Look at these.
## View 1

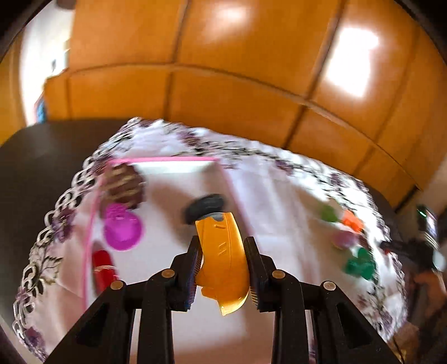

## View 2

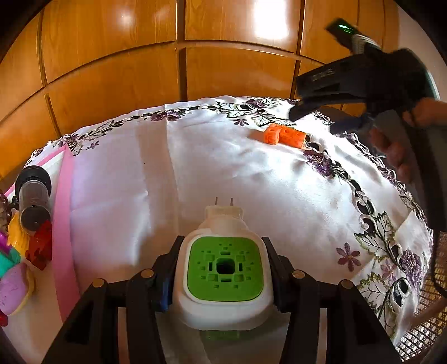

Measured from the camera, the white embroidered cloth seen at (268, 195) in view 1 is 30.8 centimetres away.
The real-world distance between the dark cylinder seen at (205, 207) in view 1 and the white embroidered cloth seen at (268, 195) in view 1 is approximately 16.4 centimetres.
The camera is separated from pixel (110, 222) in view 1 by 15.6 centimetres.
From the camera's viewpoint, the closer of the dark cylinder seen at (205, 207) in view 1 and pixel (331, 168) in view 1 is the dark cylinder seen at (205, 207) in view 1.
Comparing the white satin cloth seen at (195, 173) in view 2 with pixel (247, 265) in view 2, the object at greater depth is the white satin cloth seen at (195, 173) in view 2.
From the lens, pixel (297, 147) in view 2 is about 23.9 centimetres away.
